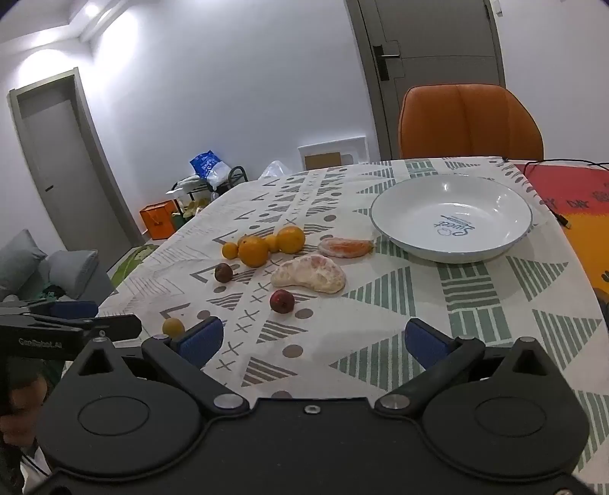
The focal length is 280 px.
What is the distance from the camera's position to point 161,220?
7.742 feet

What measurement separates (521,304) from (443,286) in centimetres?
8.4

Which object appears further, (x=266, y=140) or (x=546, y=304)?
(x=266, y=140)

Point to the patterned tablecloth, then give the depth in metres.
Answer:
[476,305], 0.230 metres

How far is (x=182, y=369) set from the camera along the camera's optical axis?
0.067m

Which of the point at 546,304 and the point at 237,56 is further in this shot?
the point at 237,56

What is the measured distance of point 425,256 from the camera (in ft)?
0.896

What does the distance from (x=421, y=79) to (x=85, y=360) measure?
1.833 m

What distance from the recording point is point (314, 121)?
1720 mm

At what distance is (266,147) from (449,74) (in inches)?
52.19

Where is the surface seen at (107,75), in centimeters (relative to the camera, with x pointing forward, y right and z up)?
(175.6, -193.7, 165.3)

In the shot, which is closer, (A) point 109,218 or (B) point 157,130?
(B) point 157,130

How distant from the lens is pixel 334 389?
20.2 centimetres

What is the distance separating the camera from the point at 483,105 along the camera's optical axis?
26.48 inches

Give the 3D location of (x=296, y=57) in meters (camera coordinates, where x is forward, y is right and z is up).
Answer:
(1.491, -0.103, 1.223)

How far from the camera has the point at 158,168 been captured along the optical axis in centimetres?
223.1

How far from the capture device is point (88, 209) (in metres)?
2.066

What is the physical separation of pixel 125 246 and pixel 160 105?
1477 millimetres
